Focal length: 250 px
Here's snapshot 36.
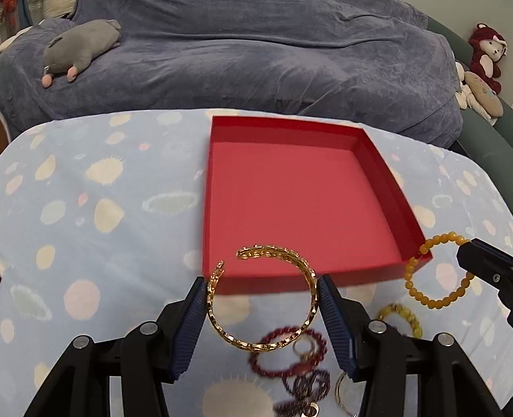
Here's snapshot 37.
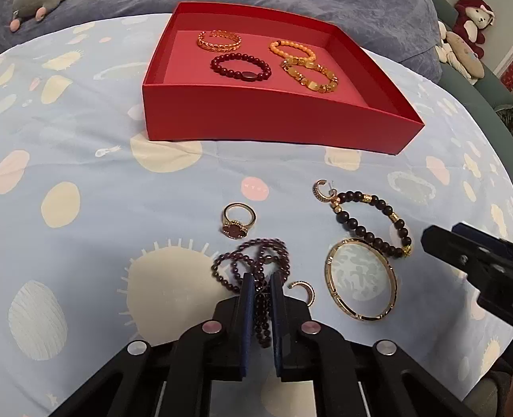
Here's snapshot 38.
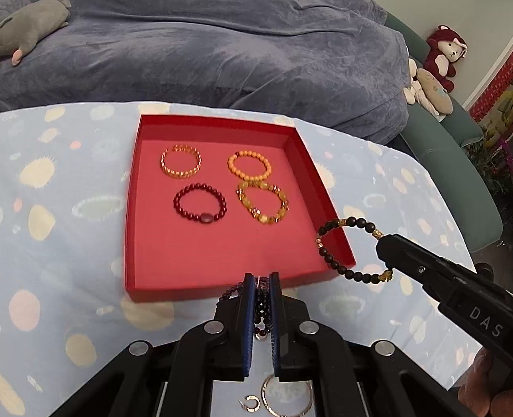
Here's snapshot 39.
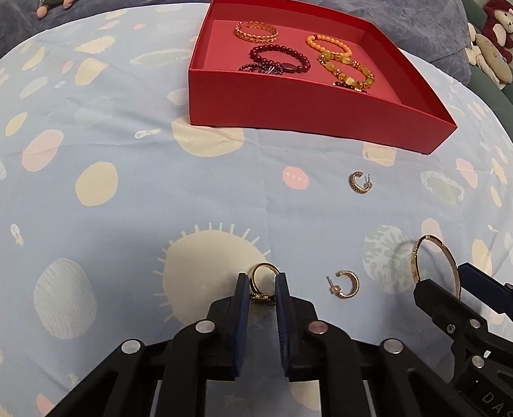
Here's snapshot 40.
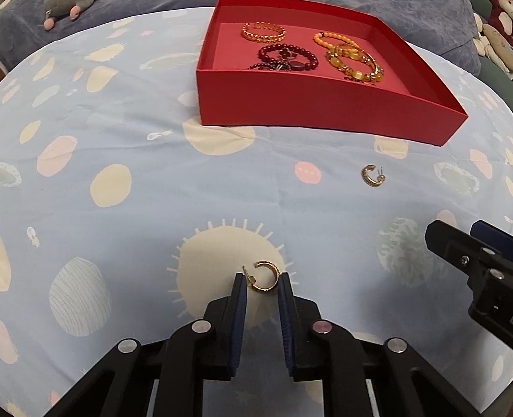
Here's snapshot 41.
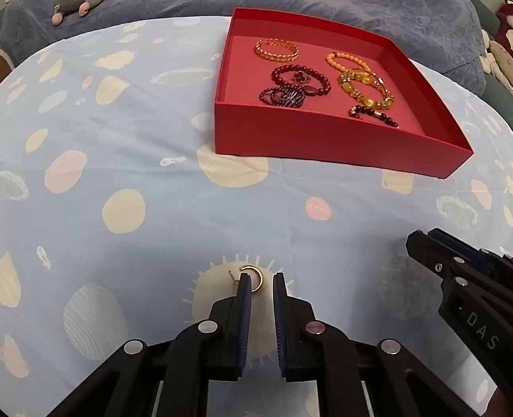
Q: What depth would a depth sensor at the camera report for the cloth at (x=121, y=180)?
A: 6 inches
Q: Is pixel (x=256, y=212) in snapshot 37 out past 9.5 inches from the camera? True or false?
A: False
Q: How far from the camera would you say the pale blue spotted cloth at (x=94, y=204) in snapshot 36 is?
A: 10 inches
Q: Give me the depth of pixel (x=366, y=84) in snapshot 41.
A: 11 inches
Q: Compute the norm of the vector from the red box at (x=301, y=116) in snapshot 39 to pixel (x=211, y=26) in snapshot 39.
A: 8 inches
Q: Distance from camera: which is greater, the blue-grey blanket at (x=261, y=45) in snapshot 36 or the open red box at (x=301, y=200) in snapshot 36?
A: The blue-grey blanket
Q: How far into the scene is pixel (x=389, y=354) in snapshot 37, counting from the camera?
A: 2 inches
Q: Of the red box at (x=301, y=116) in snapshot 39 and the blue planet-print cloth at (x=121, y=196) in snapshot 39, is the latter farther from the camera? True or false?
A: False
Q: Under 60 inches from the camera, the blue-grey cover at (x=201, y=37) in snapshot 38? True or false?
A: True
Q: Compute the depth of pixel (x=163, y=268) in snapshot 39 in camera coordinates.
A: 5 inches
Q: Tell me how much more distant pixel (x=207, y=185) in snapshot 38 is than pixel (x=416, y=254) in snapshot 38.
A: 7 inches
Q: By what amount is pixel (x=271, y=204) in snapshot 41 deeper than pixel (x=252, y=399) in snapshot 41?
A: 2 inches
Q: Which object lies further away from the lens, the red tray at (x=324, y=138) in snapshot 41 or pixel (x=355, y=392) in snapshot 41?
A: The red tray at (x=324, y=138) in snapshot 41
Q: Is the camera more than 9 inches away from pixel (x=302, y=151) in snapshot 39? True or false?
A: False
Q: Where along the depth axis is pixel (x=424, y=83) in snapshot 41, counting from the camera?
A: 9 inches
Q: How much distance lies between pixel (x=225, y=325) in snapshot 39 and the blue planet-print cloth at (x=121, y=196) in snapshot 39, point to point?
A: 4 inches
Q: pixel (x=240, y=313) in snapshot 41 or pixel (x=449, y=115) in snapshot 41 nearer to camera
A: Pixel (x=240, y=313) in snapshot 41
